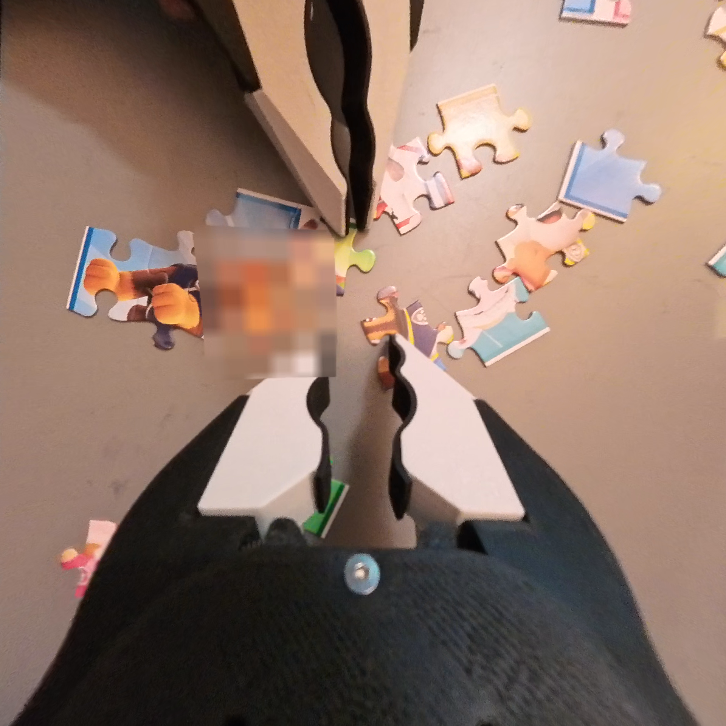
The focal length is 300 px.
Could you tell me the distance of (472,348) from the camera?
0.523 feet

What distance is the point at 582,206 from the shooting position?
15.9 cm

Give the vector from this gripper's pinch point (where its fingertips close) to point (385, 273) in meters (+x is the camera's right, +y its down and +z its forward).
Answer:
(0.011, -0.032, 0.005)

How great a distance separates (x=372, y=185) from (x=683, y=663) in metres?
0.293

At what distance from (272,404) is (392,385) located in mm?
79

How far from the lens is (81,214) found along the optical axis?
15.2 centimetres

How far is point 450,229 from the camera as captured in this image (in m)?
0.158

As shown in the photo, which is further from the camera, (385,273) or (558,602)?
(385,273)

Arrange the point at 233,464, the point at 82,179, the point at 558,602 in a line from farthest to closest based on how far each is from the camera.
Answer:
the point at 82,179
the point at 233,464
the point at 558,602

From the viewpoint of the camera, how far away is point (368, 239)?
15.7cm

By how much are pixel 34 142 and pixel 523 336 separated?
0.264m

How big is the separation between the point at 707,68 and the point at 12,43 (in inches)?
13.87

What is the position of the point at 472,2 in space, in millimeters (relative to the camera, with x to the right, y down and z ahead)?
(56, -184, 156)

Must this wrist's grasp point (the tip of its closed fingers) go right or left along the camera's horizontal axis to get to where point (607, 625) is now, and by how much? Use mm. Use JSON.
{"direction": "right", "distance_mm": 38}

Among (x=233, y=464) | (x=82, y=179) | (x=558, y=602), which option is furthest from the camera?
(x=82, y=179)

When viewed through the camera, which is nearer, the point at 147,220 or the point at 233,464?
the point at 233,464

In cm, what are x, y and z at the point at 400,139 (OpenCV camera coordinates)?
(1.9, -11.5, 15.6)

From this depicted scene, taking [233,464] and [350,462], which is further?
[350,462]

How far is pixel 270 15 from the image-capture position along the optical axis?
88mm

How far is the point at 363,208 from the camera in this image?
0.469 ft

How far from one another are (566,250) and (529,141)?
0.195ft

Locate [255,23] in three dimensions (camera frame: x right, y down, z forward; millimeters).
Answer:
(-31, -98, 88)

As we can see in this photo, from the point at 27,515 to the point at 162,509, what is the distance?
6.42 inches

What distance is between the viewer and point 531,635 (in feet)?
0.142

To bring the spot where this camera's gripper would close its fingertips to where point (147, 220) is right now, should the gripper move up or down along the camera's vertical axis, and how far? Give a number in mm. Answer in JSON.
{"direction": "up", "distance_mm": 57}

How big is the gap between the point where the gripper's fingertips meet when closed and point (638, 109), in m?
0.186

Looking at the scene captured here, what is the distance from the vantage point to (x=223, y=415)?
0.283 ft
